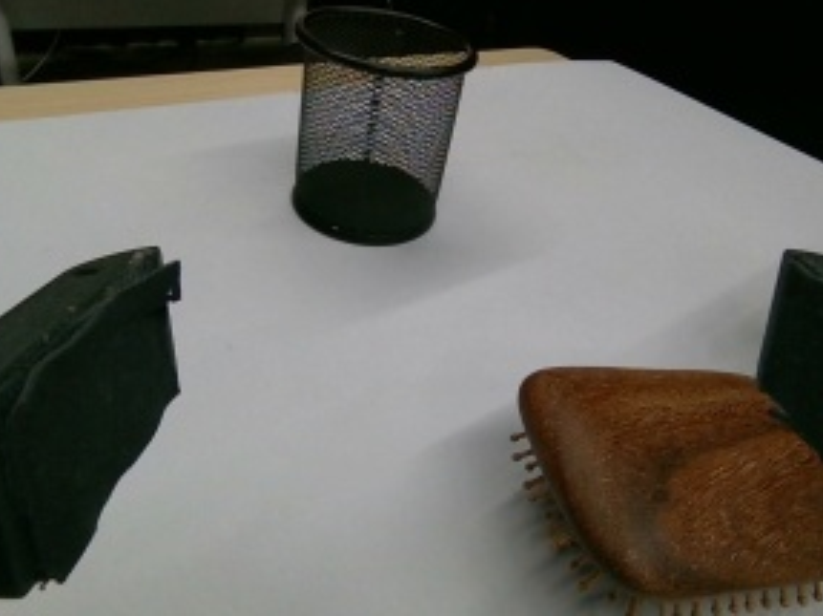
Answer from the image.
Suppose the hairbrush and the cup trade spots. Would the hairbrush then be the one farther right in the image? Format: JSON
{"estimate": "no"}
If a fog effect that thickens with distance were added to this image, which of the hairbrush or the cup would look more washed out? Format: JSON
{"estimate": "the cup"}
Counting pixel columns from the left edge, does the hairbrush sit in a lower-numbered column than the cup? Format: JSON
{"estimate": "no"}
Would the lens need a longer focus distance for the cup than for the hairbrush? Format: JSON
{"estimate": "yes"}
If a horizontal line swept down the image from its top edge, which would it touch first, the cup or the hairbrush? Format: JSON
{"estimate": "the cup"}
